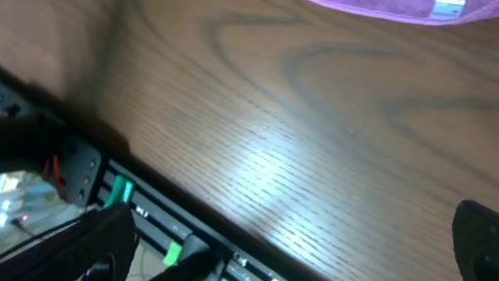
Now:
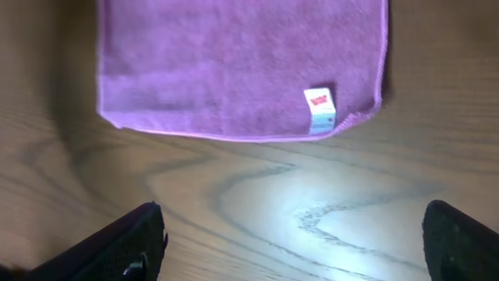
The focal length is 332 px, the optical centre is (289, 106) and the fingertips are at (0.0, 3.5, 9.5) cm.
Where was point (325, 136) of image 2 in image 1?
[447, 23]
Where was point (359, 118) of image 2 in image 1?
[487, 16]
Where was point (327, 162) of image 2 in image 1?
[431, 55]
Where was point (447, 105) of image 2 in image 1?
out of view
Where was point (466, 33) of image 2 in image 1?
out of view
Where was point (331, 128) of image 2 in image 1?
[455, 18]
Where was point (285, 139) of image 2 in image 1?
[397, 19]
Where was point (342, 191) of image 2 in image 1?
[435, 88]
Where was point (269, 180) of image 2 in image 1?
[358, 59]
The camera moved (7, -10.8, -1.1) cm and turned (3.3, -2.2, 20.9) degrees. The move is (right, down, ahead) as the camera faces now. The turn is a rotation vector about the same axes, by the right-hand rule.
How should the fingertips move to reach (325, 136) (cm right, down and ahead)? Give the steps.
Match in image 1: (447, 23)
Lens distortion: small
With the camera's turn undone = (447, 23) rotated by (-3.3, 2.2, -20.9) degrees = (423, -11)
Shift in y = -11 − 136 = -147 px
Pixels from centre = -11 − 106 = -117 px
Depth = (focal length × move down − pixels from centre × move ahead) ÷ shift = (332 × (-10.8) − (-117) × (-1.1)) ÷ (-147) = (-3585.6 − 128.7) ÷ (-147) = -3714.3 ÷ (-147) = 25.3 cm
Right of the camera = (x − centre x) × depth ÷ focal length = (325 − 289) × 25.3 ÷ 332 = 2.7 cm
Down from the camera = (y − centre y) × depth ÷ focal length = (136 − 106) × 25.3 ÷ 332 = 2.3 cm
Offset = (right, down, depth) − fingertips = (2.7, 2.3, 25.3) − (0.0, 3.5, 9.5) = (2.7, -1.2, 15.8) cm
Between the fingers? no
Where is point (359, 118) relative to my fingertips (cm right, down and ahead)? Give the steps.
Match in image 1: (487, 16)
Lens distortion: small
With the camera's turn undone = (487, 16) rotated by (-3.3, 2.2, -20.9) degrees = (458, -33)
Shift in y = -33 − 118 = -151 px
Pixels from centre = -33 − 106 = -139 px
Depth = (focal length × move down − pixels from centre × move ahead) ÷ shift = (332 × (-10.8) − (-139) × (-1.1)) ÷ (-151) = (-3585.6 − 152.9) ÷ (-151) = -3738.5 ÷ (-151) = 24.8 cm
Right of the camera = (x − centre x) × depth ÷ focal length = (359 − 289) × 24.8 ÷ 332 = 5.2 cm
Down from the camera = (y − centre y) × depth ÷ focal length = (118 − 106) × 24.8 ÷ 332 = 0.9 cm
Offset = (right, down, depth) − fingertips = (5.2, 0.9, 24.8) − (0.0, 3.5, 9.5) = (5.2, -2.6, 15.3) cm
Between the fingers? no
